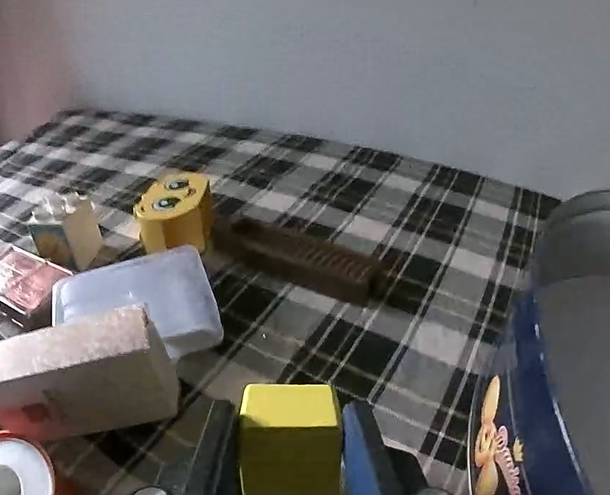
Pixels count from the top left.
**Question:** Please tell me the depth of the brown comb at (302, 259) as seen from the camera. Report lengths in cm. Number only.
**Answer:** 23.6

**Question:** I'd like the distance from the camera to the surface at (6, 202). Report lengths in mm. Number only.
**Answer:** 340

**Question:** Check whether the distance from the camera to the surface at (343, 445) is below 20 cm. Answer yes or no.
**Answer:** Yes

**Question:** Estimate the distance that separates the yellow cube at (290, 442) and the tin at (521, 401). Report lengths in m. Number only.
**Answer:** 0.069

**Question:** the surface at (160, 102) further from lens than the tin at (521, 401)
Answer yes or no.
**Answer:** Yes

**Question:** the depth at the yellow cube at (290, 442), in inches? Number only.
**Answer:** 4.5

